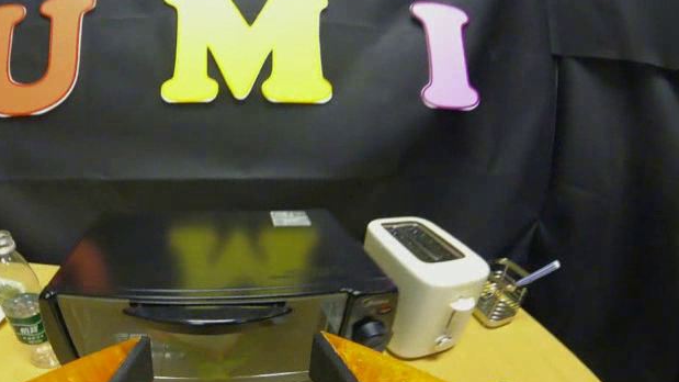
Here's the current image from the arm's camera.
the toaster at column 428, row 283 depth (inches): 15
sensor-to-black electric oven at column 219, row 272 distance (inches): 11
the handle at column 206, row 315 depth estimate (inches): 9
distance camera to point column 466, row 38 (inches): 29
